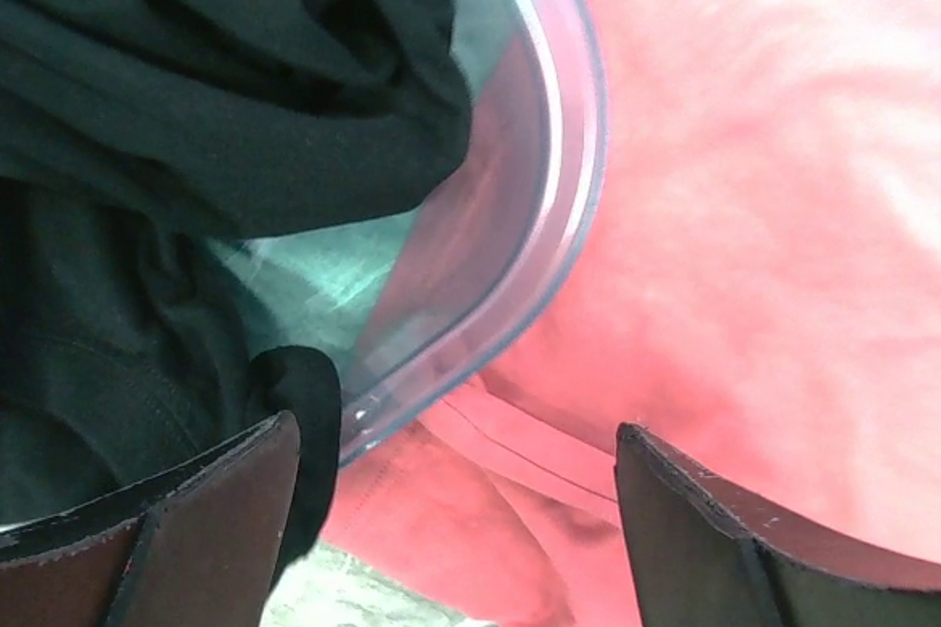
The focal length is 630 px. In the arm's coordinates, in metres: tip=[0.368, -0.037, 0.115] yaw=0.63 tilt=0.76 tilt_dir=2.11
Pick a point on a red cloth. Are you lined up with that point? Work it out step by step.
Red cloth: pixel (777, 301)
Spot straight below the gripper: (445, 373)
Offset right in the image ≈ 0.133 m
Offset up in the image ≈ 0.030 m
Image right, in the arm's axes = (cos(yaw), sin(yaw)) = (cos(0.63), sin(0.63)) = (0.808, 0.589)
Image up, in the arm's axes = (-sin(yaw), cos(yaw)) = (-0.589, 0.808)
Move = offset right × image right + offset up × image up = 0.133 × (0.808, 0.589) + 0.030 × (-0.589, 0.808) = (0.090, 0.103) m
Goal = tip + move = (0.368, -0.037) + (0.090, 0.103) = (0.458, 0.066) m
Length of the move = √(0.090² + 0.103²) = 0.137 m
Lined up (within 0.02 m)? 0.137 ≥ 0.02, so no
